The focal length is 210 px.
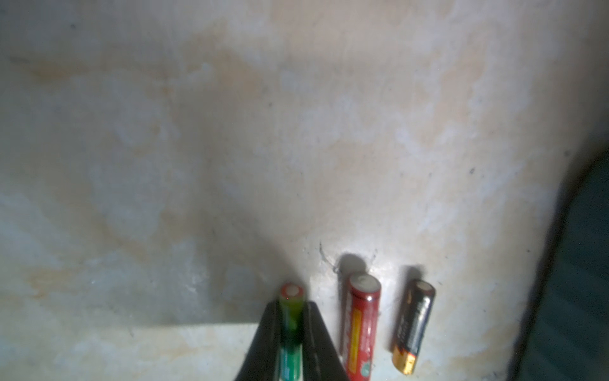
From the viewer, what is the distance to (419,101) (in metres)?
0.080

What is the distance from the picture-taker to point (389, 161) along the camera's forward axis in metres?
0.084

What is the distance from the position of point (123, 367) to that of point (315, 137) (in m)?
0.126

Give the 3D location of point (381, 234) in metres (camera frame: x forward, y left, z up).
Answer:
(0.092, -0.037, -0.017)

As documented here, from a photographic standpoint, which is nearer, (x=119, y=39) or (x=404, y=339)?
(x=119, y=39)

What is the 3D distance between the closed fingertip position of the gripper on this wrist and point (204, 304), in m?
0.040

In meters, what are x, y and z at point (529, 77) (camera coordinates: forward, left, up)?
(0.082, -0.090, 0.041)

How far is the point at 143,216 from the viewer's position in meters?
0.080

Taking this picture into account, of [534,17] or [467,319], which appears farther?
[467,319]

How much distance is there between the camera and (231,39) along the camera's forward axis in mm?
69

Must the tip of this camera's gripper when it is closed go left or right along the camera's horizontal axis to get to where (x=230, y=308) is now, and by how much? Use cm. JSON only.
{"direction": "left", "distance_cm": 2.9}

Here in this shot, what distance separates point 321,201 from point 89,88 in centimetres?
8.6

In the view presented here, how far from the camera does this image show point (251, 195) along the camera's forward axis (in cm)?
8.2

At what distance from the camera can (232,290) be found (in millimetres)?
91

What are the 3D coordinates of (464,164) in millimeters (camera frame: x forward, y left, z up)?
(88, -69, 10)

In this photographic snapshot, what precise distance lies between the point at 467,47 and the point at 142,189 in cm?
12.8

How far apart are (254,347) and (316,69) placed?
9.0 cm

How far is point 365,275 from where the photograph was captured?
9.3 centimetres

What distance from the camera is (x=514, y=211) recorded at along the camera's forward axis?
9.6 centimetres

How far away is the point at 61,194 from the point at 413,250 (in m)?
0.139

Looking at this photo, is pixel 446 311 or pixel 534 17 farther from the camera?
pixel 446 311

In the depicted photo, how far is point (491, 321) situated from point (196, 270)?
0.149m

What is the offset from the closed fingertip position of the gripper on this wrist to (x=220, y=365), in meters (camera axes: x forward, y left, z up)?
(0.004, 0.036, -0.026)

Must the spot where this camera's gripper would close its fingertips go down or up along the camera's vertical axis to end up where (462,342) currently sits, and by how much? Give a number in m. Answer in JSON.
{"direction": "down", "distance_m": 0.025}

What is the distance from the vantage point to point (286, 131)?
0.078 meters
